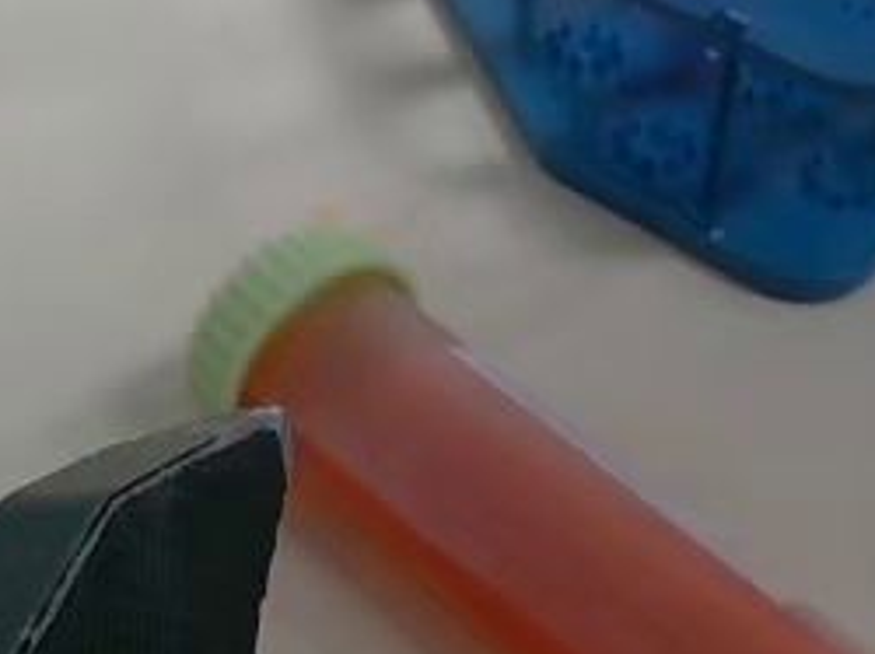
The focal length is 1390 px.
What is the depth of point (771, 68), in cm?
21.7
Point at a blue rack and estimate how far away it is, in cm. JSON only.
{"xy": [768, 50], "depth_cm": 21.7}
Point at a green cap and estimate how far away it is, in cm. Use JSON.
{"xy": [309, 260], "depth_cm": 18.6}
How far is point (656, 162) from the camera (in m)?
0.254
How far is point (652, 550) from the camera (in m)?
0.164
